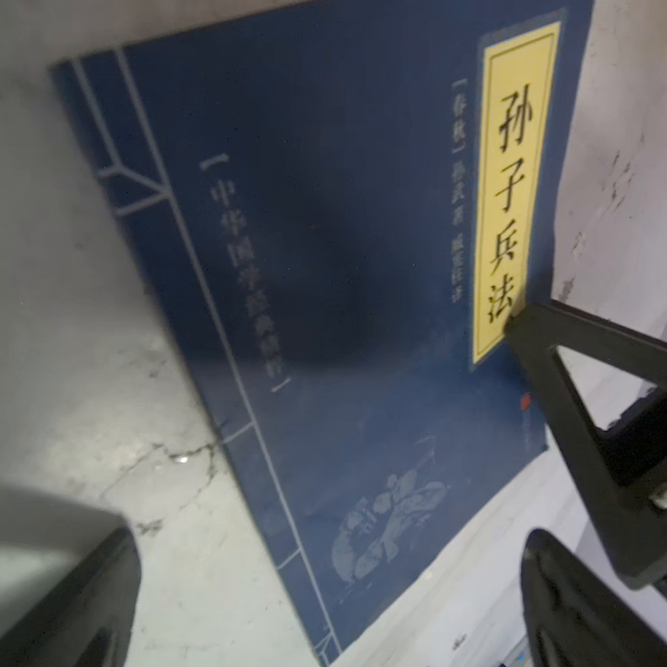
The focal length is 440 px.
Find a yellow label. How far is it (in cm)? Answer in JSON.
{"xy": [518, 65], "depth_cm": 11.0}
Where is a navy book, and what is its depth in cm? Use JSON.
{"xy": [325, 150], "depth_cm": 9.0}
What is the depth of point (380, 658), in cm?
21.2
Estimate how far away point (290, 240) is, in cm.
9.4
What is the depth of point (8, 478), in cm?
7.6
